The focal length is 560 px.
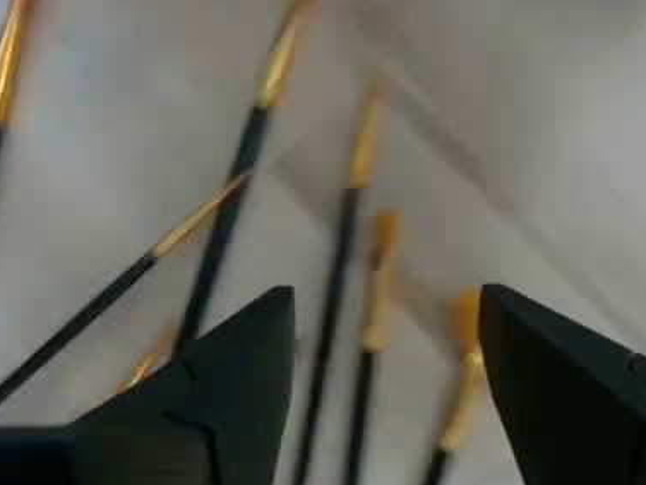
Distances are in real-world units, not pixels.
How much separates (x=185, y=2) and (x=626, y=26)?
0.472 feet

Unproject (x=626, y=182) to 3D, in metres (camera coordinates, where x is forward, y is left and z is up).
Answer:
(0.172, -0.096, 0.019)

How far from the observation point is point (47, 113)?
0.580 feet

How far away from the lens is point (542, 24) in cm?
17.5

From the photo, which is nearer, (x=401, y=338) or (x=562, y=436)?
(x=562, y=436)

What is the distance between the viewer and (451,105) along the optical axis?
175mm

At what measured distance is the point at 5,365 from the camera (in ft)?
0.566

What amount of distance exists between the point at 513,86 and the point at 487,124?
15mm

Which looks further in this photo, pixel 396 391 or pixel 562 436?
pixel 396 391

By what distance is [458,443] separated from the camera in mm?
168

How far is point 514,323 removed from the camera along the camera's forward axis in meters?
0.090

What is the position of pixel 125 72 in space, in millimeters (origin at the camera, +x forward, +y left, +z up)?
(177, 62, 54)

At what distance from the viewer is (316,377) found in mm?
170

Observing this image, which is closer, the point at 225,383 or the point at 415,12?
the point at 225,383

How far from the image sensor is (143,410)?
6.2cm

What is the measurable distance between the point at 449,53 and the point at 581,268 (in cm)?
8.0

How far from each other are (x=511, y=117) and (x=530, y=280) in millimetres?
52

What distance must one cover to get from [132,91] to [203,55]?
0.082 ft

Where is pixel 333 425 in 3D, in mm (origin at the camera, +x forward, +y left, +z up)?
(169, -3, -55)

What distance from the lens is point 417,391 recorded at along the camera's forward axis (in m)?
0.170

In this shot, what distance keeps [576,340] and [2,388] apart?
0.536ft
